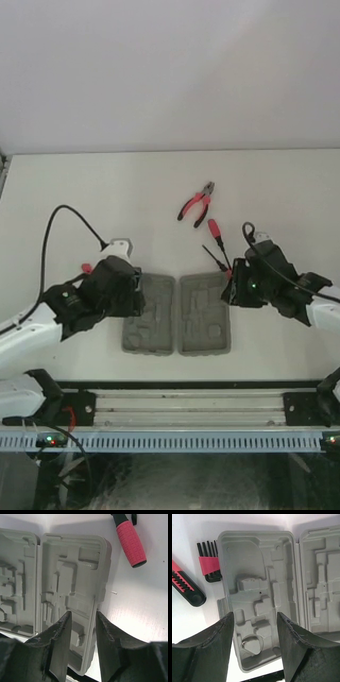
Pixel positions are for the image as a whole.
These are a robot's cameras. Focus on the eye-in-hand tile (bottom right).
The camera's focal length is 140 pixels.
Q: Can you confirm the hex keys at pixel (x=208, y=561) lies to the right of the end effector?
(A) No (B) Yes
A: A
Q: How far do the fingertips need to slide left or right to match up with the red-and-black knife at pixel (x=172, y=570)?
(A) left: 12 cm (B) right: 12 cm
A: A
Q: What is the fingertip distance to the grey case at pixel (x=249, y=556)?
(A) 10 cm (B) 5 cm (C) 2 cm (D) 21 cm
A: A
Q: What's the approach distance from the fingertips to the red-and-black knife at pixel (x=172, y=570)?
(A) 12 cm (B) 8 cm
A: B
